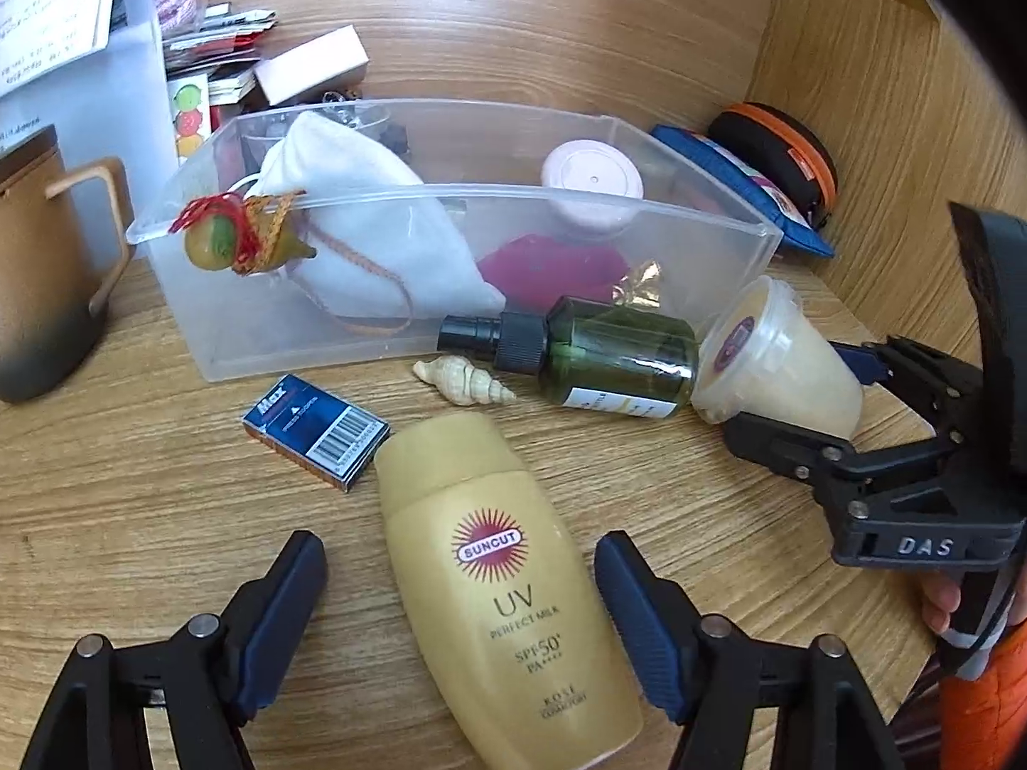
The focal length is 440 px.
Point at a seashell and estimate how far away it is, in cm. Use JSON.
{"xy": [462, 380], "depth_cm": 15.4}
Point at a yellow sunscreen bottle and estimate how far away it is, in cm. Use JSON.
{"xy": [505, 590], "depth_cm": 9.6}
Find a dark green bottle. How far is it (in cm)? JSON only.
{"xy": [605, 359], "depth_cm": 14.3}
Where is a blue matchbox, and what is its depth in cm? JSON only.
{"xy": [316, 429], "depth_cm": 14.0}
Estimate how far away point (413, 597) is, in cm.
10.3
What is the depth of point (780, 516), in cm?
14.6
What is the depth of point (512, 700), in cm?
8.1
